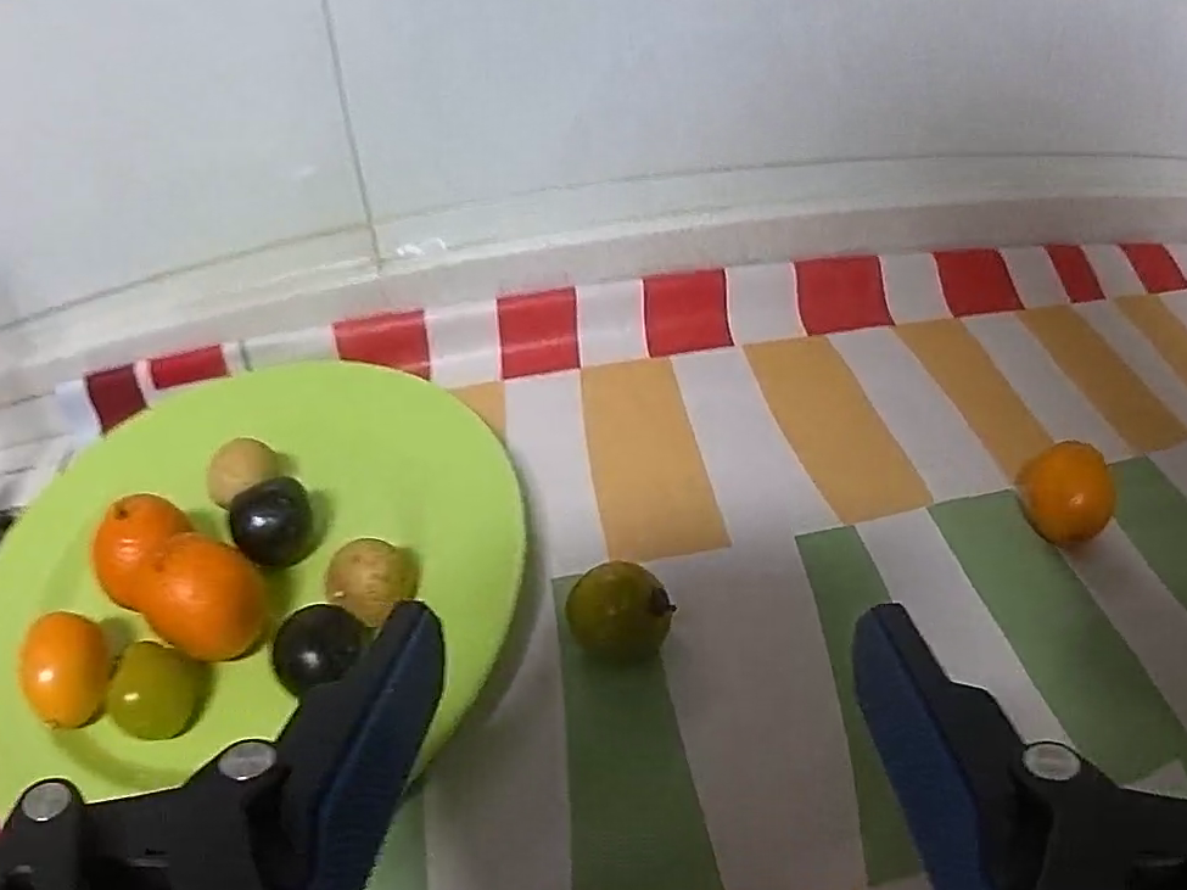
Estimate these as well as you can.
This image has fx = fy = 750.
- If someone pokes the left side of the green fruit at (619, 608) from the camera's perspective, does it slide closer or farther with respect to the small pale tan round fruit at (240, 465)?
- farther
- Where, left or right, would the round lime-green plate at (396, 459) be in a top-bottom flipped copy of the picture?
- left
- If a person described the small pale tan round fruit at (240, 465) as being to the left of the green fruit at (619, 608) here, did they make an error?
- no
